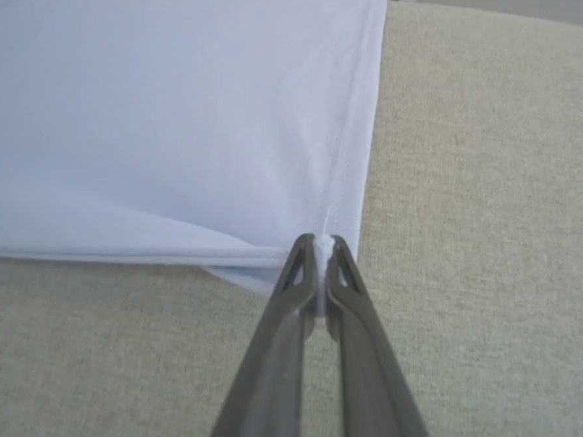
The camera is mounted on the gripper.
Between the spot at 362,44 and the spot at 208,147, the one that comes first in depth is the spot at 208,147.
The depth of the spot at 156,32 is 24.4 cm.
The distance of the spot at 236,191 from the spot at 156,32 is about 15.9 cm.
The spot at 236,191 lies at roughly 17.7 cm from the camera.
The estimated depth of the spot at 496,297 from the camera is 15.4 cm.
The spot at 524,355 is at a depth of 14.4 cm.
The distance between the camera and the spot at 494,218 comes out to 17.2 cm.
